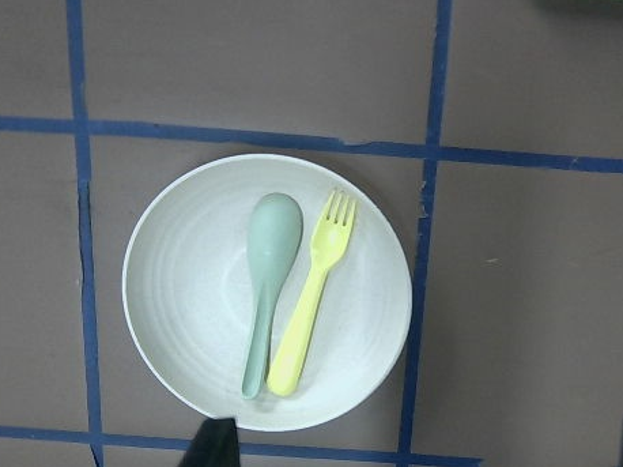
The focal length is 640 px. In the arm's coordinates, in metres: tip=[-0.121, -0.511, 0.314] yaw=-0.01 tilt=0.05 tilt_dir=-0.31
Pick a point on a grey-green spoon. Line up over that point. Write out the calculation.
Grey-green spoon: at (276, 218)
Spot straight below the gripper: (388, 238)
Offset right in the image ~ -0.076 m
Offset up in the image ~ 0.016 m
Image right, in the arm's axes = (cos(yaw), sin(yaw)) = (cos(-0.01), sin(-0.01)) = (1.000, -0.010)
Image up, in the arm's axes = (-sin(yaw), cos(yaw)) = (0.010, 1.000)
Move = offset right * image right + offset up * image up = -0.076 * (1.000, -0.010) + 0.016 * (0.010, 1.000) = (-0.076, 0.017) m
New position = tip + move = (-0.121, -0.511) + (-0.076, 0.017) = (-0.197, -0.494) m
Distance to move = sqrt((-0.076)**2 + 0.017**2) = 0.078 m
Lined up already (within 0.02 m)? 0.078 >= 0.02, so no
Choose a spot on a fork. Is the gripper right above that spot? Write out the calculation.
Fork: at (331, 237)
Spot straight below the gripper: (388, 238)
Offset right in the image ~ -0.040 m
Offset up in the image ~ 0.003 m
Image right, in the arm's axes = (cos(yaw), sin(yaw)) = (cos(-0.01), sin(-0.01)) = (1.000, -0.010)
Image up, in the arm's axes = (-sin(yaw), cos(yaw)) = (0.010, 1.000)
Move = offset right * image right + offset up * image up = -0.040 * (1.000, -0.010) + 0.003 * (0.010, 1.000) = (-0.040, 0.003) m
New position = tip + move = (-0.121, -0.511) + (-0.040, 0.003) = (-0.161, -0.508) m
Distance to move = sqrt((-0.040)**2 + 0.003**2) = 0.040 m
Lined up (within 0.02 m)? 0.040 >= 0.02, so no
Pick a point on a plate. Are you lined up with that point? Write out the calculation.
Plate: at (188, 296)
Spot straight below the gripper: (388, 238)
Offset right in the image ~ -0.146 m
Offset up in the image ~ -0.040 m
Image right, in the arm's axes = (cos(yaw), sin(yaw)) = (cos(-0.01), sin(-0.01)) = (1.000, -0.010)
Image up, in the arm's axes = (-sin(yaw), cos(yaw)) = (0.010, 1.000)
Move = offset right * image right + offset up * image up = -0.146 * (1.000, -0.010) + (-0.040) * (0.010, 1.000) = (-0.146, -0.039) m
New position = tip + move = (-0.121, -0.511) + (-0.146, -0.039) = (-0.267, -0.550) m
Distance to move = sqrt((-0.146)**2 + (-0.039)**2) = 0.151 m
Lined up (within 0.02 m)? 0.151 >= 0.02, so no
